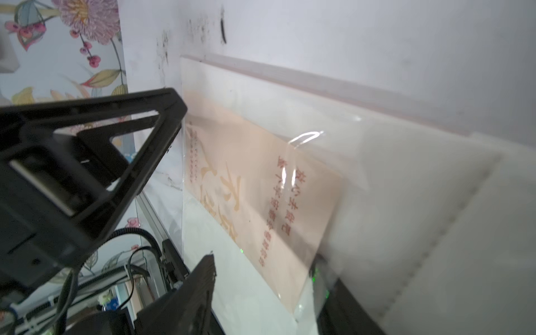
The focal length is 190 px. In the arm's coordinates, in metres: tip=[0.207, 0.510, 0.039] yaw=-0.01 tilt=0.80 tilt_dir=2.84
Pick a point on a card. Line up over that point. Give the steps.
Card: at (260, 203)
Where the gripper would land: (283, 250)
Gap right in the image ~ -0.018 m
Gap up in the image ~ 0.022 m
Image right, in the arm's axes = (cos(yaw), sin(yaw)) = (cos(-0.01), sin(-0.01)) = (1.000, -0.010)
Image up, in the arm's axes = (-sin(yaw), cos(yaw)) = (0.010, 1.000)
Move = gap right * image right + gap up * image up = -0.018 * (1.000, -0.010) + 0.022 * (0.010, 1.000) = (-0.018, 0.022) m
Goal = tip + move = (0.207, 0.510) + (-0.018, 0.022) = (0.189, 0.532) m
Distance to move = sqrt((-0.018)**2 + 0.022**2) = 0.028 m
Lined up to begin with (within 0.02 m)? 0.028 >= 0.02, so no
